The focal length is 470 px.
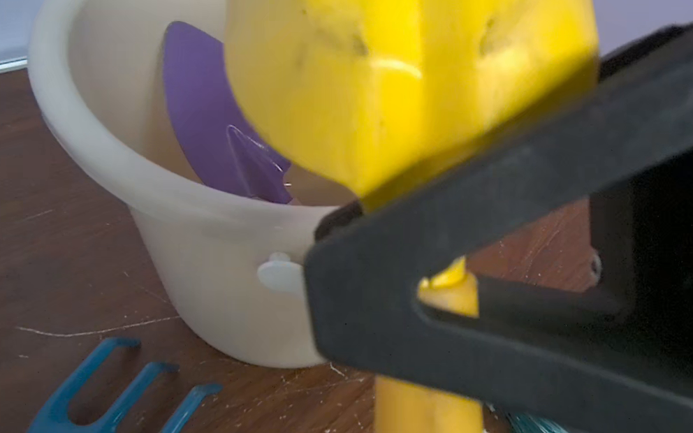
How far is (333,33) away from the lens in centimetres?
7.1

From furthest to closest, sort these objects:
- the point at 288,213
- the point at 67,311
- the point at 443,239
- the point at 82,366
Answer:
1. the point at 67,311
2. the point at 82,366
3. the point at 288,213
4. the point at 443,239

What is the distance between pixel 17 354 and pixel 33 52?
0.640 feet

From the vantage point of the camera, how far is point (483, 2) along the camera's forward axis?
0.221ft

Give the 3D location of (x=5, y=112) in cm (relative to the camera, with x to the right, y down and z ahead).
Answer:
(-27.0, -7.9, 43.7)

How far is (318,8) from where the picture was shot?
0.236 feet

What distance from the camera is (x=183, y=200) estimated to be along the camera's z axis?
17.8cm

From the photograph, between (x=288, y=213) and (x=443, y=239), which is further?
(x=288, y=213)

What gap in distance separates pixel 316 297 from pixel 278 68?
0.035 m

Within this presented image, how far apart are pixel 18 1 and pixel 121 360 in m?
0.342

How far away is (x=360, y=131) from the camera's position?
0.235 ft

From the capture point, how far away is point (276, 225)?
177mm

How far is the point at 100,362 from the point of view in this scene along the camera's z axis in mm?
317

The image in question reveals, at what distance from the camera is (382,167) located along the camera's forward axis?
2.80 inches

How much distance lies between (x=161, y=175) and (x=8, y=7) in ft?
1.347

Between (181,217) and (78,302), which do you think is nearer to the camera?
(181,217)

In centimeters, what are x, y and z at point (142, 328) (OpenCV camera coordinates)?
(-13.1, 7.0, 33.8)

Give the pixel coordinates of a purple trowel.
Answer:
(205, 103)
